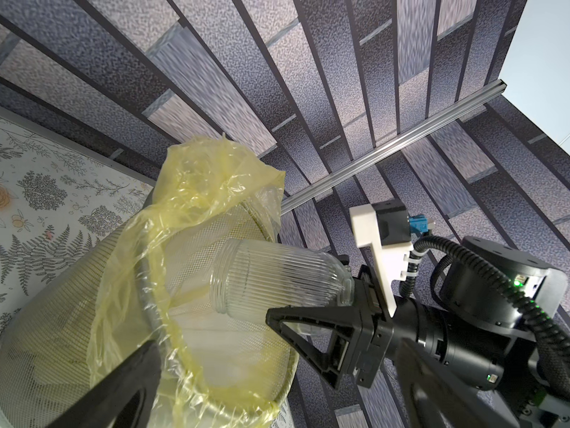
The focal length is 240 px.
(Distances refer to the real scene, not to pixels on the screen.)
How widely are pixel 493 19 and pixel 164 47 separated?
73.4 cm

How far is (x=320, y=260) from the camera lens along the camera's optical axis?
24.2 cm

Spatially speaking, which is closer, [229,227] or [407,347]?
[407,347]

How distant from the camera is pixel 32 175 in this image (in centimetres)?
34.7

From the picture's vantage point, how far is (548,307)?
180mm

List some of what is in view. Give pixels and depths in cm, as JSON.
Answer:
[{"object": "wide jar", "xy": [273, 282], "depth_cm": 23.5}]

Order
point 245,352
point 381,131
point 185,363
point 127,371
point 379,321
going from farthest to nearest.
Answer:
point 381,131 > point 245,352 > point 379,321 > point 185,363 > point 127,371

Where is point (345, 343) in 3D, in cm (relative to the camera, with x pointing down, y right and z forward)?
(9.7, 4.8, 19.6)

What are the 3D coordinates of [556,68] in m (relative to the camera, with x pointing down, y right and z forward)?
(-0.327, 0.648, 0.600)

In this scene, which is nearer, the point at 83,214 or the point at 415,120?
the point at 83,214

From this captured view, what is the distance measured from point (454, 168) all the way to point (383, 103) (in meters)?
0.292

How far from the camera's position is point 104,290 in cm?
14.8

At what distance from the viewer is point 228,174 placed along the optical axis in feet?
0.614

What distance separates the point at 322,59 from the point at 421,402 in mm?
566

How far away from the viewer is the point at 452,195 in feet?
2.401

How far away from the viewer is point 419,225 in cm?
20.9

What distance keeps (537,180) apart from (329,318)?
79.4 cm

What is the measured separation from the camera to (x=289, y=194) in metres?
0.927
